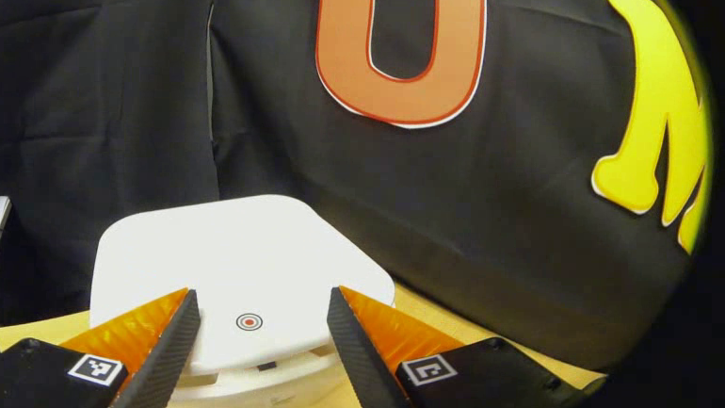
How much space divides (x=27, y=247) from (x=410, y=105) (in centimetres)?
111.4

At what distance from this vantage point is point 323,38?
0.42 m

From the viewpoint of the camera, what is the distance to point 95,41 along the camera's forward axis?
0.36 m

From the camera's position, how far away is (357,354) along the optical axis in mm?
106

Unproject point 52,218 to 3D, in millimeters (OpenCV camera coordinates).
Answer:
(-828, 80, 497)

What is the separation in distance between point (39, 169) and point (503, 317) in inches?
41.63

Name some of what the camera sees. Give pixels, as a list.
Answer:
- white desktop bin [256,389]

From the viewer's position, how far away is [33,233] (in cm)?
47.5

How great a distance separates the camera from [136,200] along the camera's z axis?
62.2 centimetres

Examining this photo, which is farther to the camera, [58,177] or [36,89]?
[58,177]

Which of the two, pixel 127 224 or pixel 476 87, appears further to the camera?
pixel 476 87

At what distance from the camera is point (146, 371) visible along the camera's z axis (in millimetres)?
63

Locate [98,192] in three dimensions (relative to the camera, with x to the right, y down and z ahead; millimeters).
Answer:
(-661, -14, 549)

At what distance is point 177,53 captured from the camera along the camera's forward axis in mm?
497

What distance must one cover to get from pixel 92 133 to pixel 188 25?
0.38m

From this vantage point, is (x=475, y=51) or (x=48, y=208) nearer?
(x=475, y=51)

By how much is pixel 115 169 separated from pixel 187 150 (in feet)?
0.66

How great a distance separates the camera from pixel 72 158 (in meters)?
0.47
